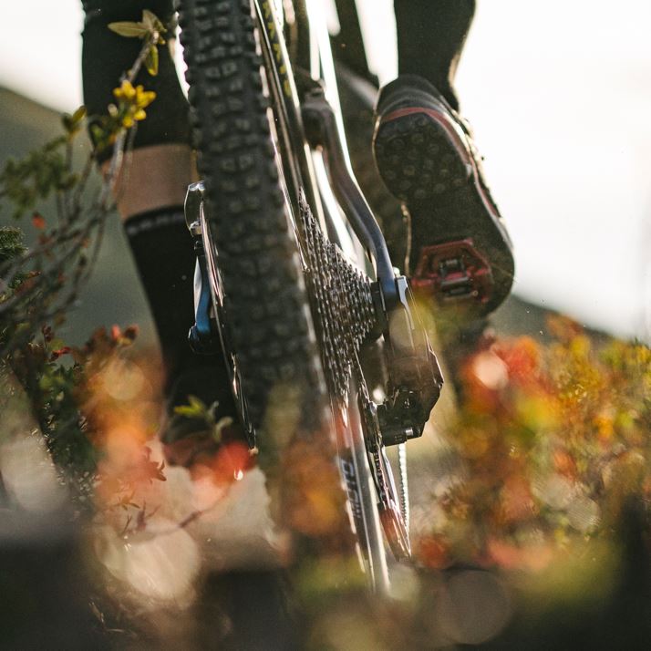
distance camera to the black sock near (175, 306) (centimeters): 123.8
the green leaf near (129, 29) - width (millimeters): 13
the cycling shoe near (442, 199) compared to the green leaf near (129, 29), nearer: green leaf
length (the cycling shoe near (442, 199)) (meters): 0.256
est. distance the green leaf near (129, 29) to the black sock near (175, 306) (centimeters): 30.9
